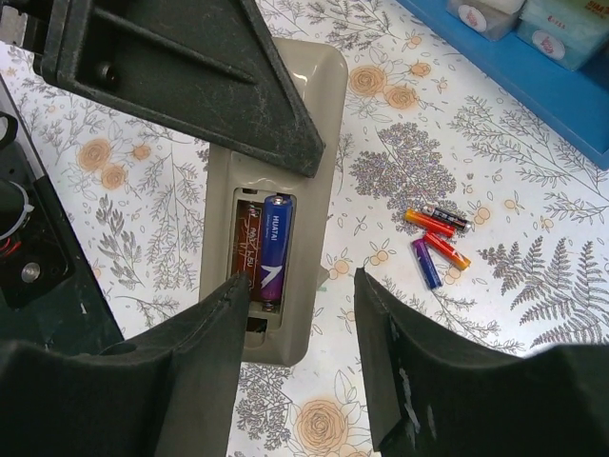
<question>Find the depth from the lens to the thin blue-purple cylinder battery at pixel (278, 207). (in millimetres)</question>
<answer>roughly 139 millimetres</answer>
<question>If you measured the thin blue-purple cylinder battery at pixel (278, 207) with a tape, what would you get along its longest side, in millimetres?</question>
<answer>roughly 43 millimetres</answer>
